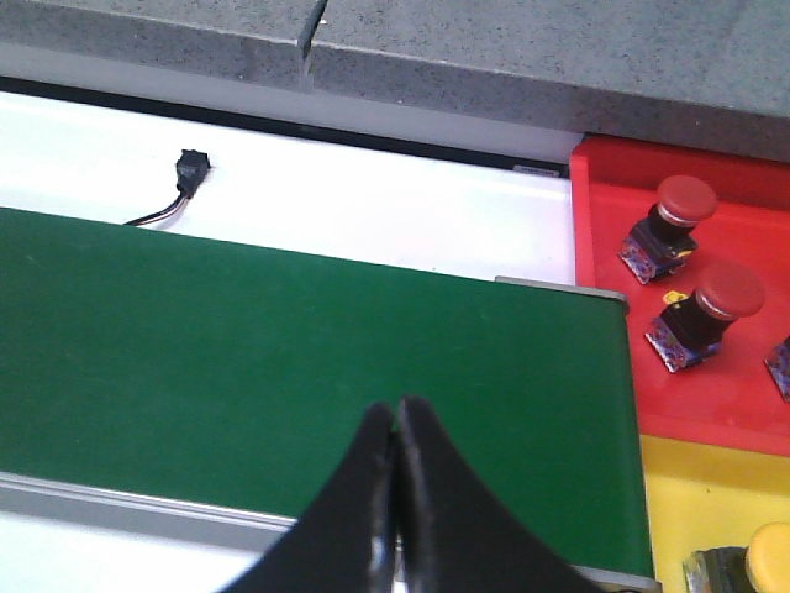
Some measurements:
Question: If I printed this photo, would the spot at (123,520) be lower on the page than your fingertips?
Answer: yes

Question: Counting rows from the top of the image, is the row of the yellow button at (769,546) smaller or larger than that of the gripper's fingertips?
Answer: larger

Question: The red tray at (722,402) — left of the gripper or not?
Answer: no

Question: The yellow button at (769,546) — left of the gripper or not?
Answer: no

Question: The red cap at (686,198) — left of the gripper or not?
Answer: no

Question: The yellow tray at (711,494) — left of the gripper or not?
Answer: no

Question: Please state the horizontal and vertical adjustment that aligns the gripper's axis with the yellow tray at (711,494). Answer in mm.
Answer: 182 mm right / 169 mm down

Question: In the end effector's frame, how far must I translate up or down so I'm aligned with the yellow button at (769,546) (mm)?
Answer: 130 mm down

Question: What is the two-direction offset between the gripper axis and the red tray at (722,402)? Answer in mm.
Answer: 207 mm right / 138 mm down

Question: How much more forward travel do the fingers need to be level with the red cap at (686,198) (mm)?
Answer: 289 mm

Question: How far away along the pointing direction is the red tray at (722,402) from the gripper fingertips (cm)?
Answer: 24.3 cm

